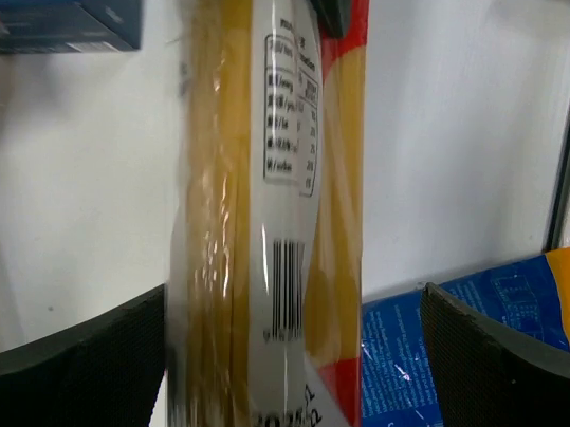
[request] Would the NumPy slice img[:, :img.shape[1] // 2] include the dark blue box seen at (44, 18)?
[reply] Yes
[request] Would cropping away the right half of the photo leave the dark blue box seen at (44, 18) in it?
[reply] Yes
